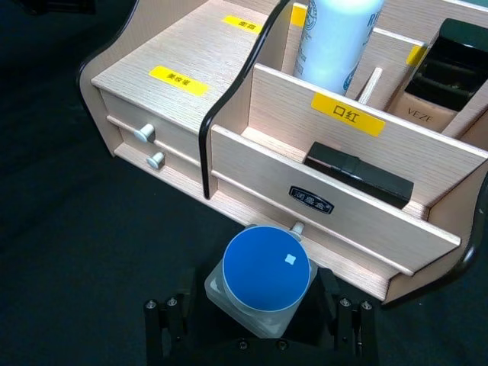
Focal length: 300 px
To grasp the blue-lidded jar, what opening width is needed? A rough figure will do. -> About 53 mm.
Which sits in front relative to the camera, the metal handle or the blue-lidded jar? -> The blue-lidded jar.
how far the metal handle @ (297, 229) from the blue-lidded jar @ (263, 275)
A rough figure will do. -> About 63 mm.
